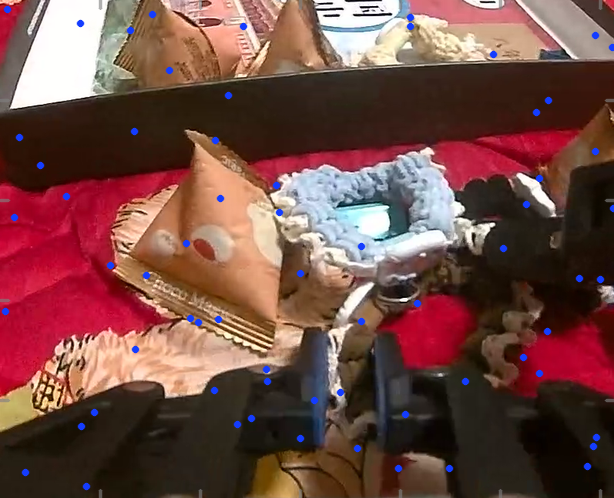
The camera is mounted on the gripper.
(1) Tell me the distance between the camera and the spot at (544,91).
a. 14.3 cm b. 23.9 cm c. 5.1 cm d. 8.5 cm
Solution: b
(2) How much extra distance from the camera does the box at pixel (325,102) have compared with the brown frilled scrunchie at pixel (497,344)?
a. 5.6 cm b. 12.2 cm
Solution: a
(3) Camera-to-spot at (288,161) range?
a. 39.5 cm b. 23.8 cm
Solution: b
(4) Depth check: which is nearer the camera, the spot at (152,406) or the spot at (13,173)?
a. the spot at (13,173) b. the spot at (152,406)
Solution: b
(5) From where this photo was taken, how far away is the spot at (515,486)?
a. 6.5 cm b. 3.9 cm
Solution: a
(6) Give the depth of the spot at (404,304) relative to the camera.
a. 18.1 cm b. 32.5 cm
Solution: a
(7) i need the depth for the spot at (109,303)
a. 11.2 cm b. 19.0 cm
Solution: b
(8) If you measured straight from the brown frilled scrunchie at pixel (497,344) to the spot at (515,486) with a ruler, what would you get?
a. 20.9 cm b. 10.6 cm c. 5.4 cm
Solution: b
